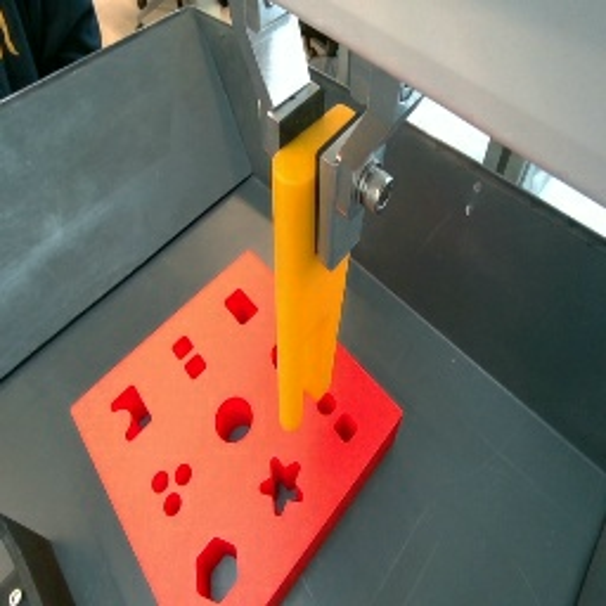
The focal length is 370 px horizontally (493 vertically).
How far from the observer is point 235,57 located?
1.661 feet

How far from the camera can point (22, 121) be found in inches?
16.87

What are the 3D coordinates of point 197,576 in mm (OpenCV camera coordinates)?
(-78, 163, 291)

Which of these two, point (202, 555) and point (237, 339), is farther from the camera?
point (237, 339)

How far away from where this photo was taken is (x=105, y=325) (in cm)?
46.6

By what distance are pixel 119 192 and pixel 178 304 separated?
0.141 m

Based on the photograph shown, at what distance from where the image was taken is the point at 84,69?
0.459 m

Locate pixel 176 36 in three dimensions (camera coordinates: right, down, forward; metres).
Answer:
(-0.169, -0.282, 0.517)

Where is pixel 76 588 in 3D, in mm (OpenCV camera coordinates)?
(-197, 193, 329)

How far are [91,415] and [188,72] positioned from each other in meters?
0.378

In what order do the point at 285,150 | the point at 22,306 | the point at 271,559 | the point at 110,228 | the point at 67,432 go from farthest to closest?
1. the point at 110,228
2. the point at 22,306
3. the point at 67,432
4. the point at 271,559
5. the point at 285,150

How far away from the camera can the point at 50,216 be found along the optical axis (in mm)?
451

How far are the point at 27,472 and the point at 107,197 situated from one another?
0.260 meters

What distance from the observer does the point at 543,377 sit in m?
0.372

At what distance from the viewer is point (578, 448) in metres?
0.371

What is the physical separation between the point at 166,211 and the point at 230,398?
26.6 centimetres

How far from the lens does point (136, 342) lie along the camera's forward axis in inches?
17.81

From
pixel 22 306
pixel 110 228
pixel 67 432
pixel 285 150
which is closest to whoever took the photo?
pixel 285 150

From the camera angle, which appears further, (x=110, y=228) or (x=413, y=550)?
(x=110, y=228)

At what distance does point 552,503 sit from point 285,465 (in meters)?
0.258

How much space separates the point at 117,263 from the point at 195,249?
0.103 meters

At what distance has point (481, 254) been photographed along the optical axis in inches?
14.96
